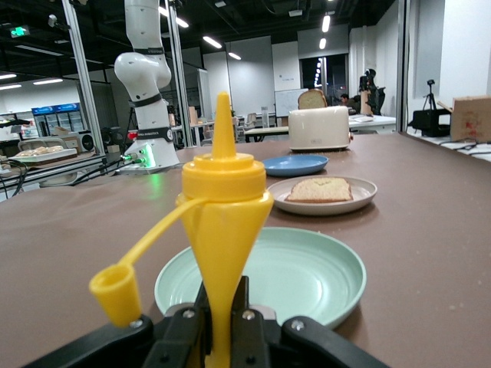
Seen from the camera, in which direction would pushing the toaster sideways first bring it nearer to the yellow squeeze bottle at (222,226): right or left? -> Left.
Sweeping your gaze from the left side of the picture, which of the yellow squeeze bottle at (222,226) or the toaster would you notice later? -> The toaster.
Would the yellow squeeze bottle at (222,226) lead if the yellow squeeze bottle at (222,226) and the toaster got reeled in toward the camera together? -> Yes.
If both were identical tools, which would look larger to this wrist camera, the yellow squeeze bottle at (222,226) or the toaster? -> The yellow squeeze bottle.
